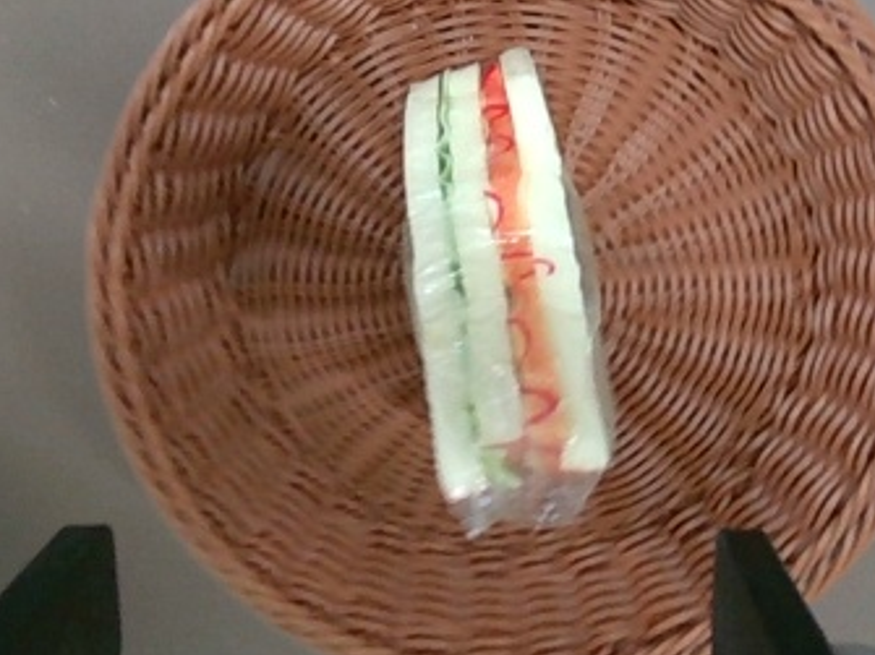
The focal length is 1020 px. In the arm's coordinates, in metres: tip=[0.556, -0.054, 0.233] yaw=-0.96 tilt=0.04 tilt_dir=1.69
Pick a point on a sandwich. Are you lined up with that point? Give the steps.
Sandwich: pixel (502, 298)
Spot straight below the gripper: (467, 343)
Gap right in the picture ≈ 0.009 m
Gap up in the picture ≈ 0.011 m
Picture right, in the arm's axes = (cos(yaw), sin(yaw)) = (cos(-0.96), sin(-0.96)) = (0.574, -0.819)
Picture up, in the arm's axes = (-sin(yaw), cos(yaw)) = (0.819, 0.574)
Move = gap right · picture right + gap up · picture up = 0.009 · (0.574, -0.819) + 0.011 · (0.819, 0.574) = (0.014, -0.001) m
New position = tip + move = (0.556, -0.054) + (0.014, -0.001) = (0.570, -0.055) m
Distance to move = √(0.014² + (-0.001)²) = 0.014 m
Lined up (within 0.02 m)? 0.014 < 0.02, so yes
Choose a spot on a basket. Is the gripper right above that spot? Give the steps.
Basket: pixel (753, 233)
Spot straight below the gripper: (467, 343)
Gap right in the picture ≈ 0.099 m
Gap up in the picture ≈ 0.015 m
Picture right, in the arm's axes = (cos(yaw), sin(yaw)) = (cos(-0.96), sin(-0.96)) = (0.574, -0.819)
Picture up, in the arm's axes = (-sin(yaw), cos(yaw)) = (0.819, 0.574)
Move = gap right · picture right + gap up · picture up = 0.099 · (0.574, -0.819) + 0.015 · (0.819, 0.574) = (0.069, -0.072) m
New position = tip + move = (0.556, -0.054) + (0.069, -0.072) = (0.625, -0.126) m
Distance to move = √(0.069² + (-0.072)²) = 0.100 m
Lined up (within 0.02 m)? 0.100 ≥ 0.02, so no
